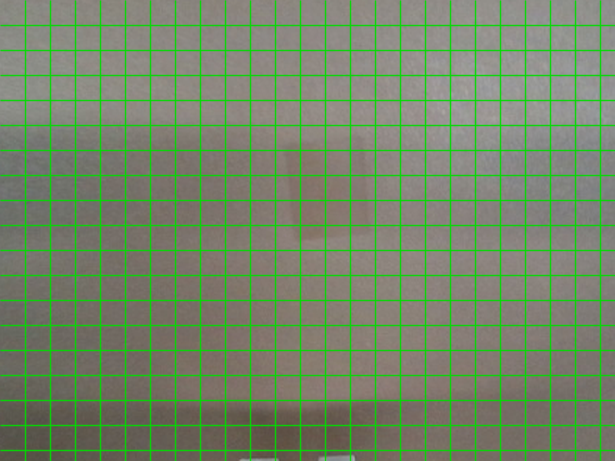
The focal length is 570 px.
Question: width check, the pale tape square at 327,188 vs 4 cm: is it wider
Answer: No

